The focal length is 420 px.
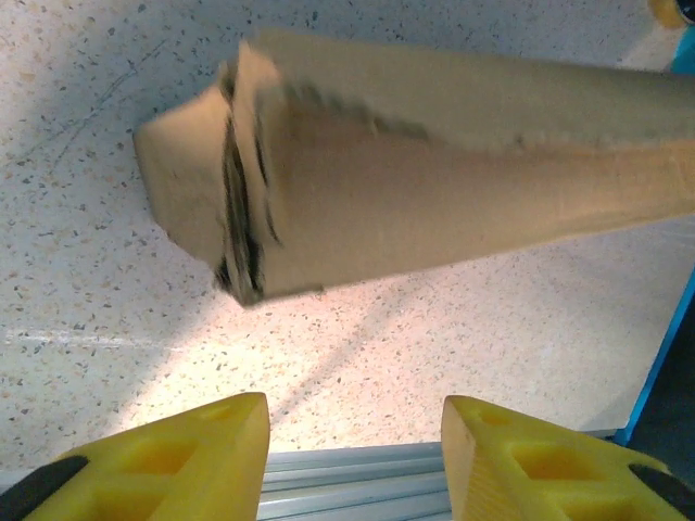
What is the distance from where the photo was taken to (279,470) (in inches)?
13.01

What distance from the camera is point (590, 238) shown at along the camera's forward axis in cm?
47.4

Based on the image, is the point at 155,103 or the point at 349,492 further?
the point at 349,492

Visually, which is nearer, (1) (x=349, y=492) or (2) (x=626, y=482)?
(2) (x=626, y=482)

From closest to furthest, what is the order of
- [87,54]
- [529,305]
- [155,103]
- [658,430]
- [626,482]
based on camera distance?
[626,482] → [87,54] → [155,103] → [529,305] → [658,430]

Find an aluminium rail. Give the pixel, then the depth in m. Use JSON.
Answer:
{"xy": [358, 478], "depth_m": 0.380}

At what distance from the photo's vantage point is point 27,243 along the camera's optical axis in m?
0.21

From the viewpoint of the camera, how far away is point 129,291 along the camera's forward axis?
0.24 meters

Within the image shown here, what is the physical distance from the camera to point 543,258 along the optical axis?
437mm

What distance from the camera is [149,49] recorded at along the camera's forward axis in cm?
21.2

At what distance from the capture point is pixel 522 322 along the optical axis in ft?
1.47

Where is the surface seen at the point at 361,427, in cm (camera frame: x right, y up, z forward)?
(1.2, -14.4, 36.4)

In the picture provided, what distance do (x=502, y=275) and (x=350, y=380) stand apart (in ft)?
0.59

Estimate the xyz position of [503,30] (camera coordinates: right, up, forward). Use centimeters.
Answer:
(12.1, 17.8, 32.6)

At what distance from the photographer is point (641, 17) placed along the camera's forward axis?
16.19 inches

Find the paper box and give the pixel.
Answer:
(434, 185)

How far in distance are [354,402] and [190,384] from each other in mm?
139

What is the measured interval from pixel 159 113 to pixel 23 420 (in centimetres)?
18.2
